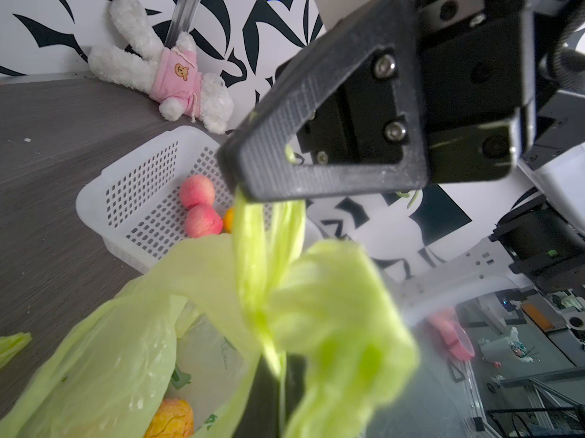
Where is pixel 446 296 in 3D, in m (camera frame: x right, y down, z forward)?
(0.233, 0.110, 0.394)

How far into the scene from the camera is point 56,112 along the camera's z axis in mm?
400

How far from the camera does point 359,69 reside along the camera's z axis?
0.086 m

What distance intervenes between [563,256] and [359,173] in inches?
14.73

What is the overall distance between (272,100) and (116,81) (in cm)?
61.1

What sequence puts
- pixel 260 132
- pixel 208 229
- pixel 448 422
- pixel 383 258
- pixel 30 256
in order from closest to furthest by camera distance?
pixel 260 132, pixel 30 256, pixel 208 229, pixel 448 422, pixel 383 258

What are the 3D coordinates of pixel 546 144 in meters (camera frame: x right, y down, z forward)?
(0.163, -0.045, 0.166)

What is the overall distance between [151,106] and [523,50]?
2.157 ft

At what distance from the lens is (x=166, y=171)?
1.402 feet

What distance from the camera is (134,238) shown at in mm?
374

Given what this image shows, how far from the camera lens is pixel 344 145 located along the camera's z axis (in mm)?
100

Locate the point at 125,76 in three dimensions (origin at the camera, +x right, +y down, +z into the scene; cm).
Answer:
(-35.5, -28.3, 48.9)

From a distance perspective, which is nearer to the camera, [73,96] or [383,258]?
[73,96]

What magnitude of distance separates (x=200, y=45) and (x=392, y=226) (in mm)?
746

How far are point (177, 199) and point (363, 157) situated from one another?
44.2 cm

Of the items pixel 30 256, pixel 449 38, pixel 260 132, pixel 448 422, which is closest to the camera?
pixel 260 132

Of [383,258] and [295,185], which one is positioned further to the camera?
[383,258]

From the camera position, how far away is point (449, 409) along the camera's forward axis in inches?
25.90

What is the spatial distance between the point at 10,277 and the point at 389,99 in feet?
1.349

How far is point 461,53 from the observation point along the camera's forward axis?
0.085m

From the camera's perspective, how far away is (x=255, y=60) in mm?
642

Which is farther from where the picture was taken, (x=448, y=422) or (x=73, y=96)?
(x=448, y=422)

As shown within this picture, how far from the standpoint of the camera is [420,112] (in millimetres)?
90
